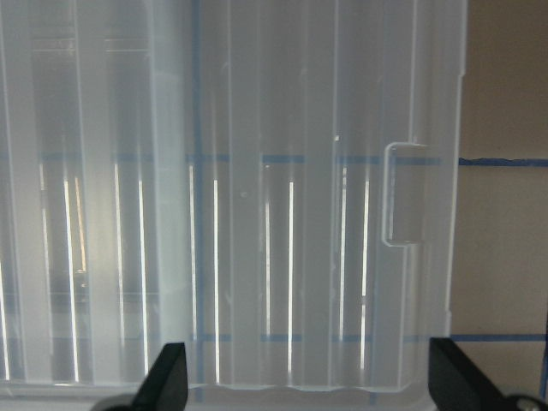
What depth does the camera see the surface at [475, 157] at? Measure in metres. 0.514 metres or so.
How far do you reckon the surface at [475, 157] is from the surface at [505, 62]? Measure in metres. The distance is about 0.123 metres.
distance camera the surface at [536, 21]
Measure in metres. Roughly 0.495 metres from the viewpoint.
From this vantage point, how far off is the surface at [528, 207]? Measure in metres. 0.524 metres, roughly.
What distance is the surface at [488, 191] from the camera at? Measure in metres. 0.520 metres, roughly.
